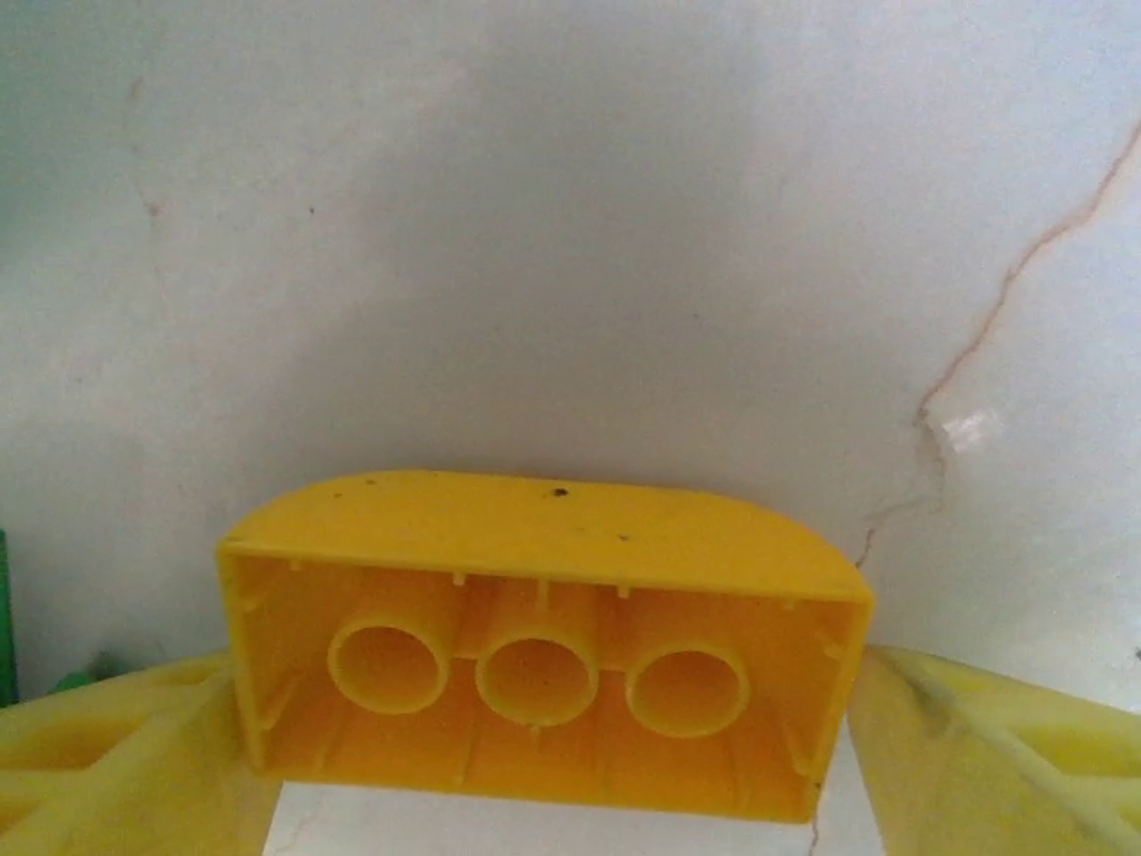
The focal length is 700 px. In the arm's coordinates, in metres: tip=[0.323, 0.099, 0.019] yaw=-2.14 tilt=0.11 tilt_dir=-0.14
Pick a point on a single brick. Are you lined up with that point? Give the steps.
Single brick: pixel (537, 537)
Where the gripper would land: (577, 678)
Gap right in the picture ≈ -0.004 m
Gap up in the picture ≈ 0.028 m
Picture right, in the arm's axes = (cos(yaw), sin(yaw)) = (cos(-2.14), sin(-2.14)) = (-0.539, -0.842)
Picture up, in the arm's axes = (-sin(yaw), cos(yaw)) = (0.842, -0.539)
Move = gap right × picture right + gap up × picture up = -0.004 × (-0.539, -0.842) + 0.028 × (0.842, -0.539) = (0.026, -0.012) m
Goal = tip + move = (0.323, 0.099) + (0.026, -0.012) = (0.349, 0.087) m
Length of the move = √(0.026² + (-0.012)²) = 0.029 m
Lined up (within 0.02 m)? 0.029 ≥ 0.02, so no
